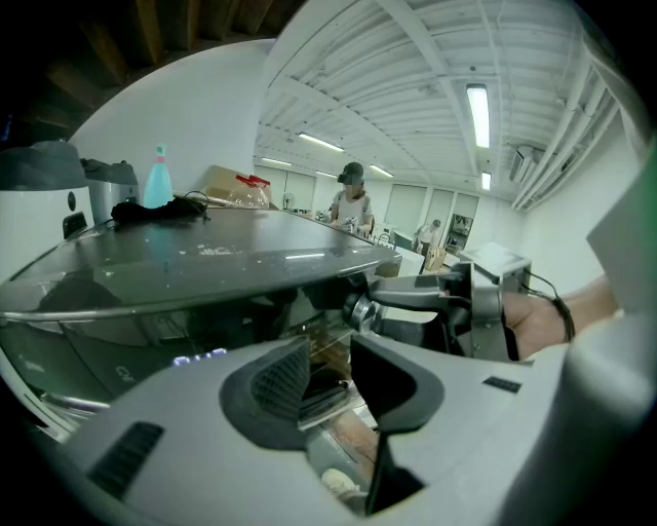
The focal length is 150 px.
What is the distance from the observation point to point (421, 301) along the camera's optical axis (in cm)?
13.5

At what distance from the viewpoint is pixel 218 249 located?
0.459ft

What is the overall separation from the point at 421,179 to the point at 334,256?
6115mm

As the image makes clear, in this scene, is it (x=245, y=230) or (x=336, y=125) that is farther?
(x=336, y=125)

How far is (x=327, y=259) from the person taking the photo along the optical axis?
0.546 ft

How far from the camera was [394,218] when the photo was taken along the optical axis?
18.086 feet

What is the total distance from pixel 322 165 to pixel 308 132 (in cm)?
214.5

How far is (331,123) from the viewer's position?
261.8 centimetres

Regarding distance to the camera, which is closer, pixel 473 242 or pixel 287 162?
pixel 473 242

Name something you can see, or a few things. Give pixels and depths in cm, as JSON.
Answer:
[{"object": "dial", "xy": [362, 307], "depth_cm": 17.0}, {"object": "lid", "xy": [204, 257], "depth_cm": 11.8}]

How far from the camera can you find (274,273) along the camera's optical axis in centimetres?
11.5

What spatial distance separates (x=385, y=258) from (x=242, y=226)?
0.797 ft

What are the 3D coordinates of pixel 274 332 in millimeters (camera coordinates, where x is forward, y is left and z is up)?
(112, 44, -56)

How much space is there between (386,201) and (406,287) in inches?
236.58

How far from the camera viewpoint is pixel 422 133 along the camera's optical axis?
2.164 meters

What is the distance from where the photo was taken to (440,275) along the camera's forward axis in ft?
0.471

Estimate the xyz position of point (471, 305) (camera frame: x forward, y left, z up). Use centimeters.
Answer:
(10.9, -12.7, -4.0)

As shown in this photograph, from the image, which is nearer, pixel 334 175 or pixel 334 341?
pixel 334 341
